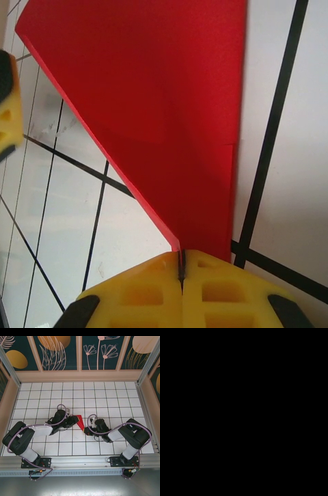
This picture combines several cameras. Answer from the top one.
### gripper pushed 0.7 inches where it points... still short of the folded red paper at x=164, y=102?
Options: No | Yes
Yes

